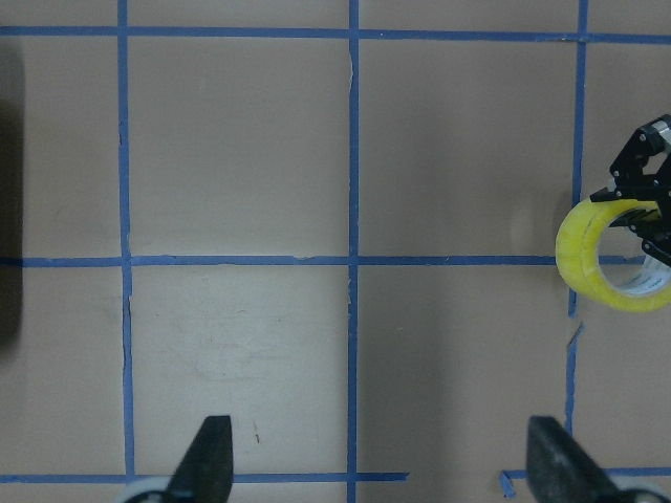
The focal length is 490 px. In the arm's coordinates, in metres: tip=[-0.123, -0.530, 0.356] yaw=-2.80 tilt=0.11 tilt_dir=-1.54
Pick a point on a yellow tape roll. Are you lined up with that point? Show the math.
Yellow tape roll: pixel (646, 292)
Spot straight below the gripper: (341, 302)
Gap right in the picture ~ 0.276 m
Gap up in the picture ~ 0.013 m
Picture right, in the arm's axes = (cos(yaw), sin(yaw)) = (cos(-2.80), sin(-2.80)) = (-0.942, -0.335)
Picture up, in the arm's axes = (-sin(yaw), cos(yaw)) = (0.335, -0.942)
Move = gap right * picture right + gap up * picture up = 0.276 * (-0.942, -0.335) + 0.013 * (0.335, -0.942) = (-0.256, -0.105) m
New position = tip + move = (-0.123, -0.530) + (-0.256, -0.105) = (-0.379, -0.635) m
Distance to move = sqrt((-0.256)**2 + (-0.105)**2) = 0.277 m
Lined up (within 0.02 m)? 0.277 >= 0.02, so no
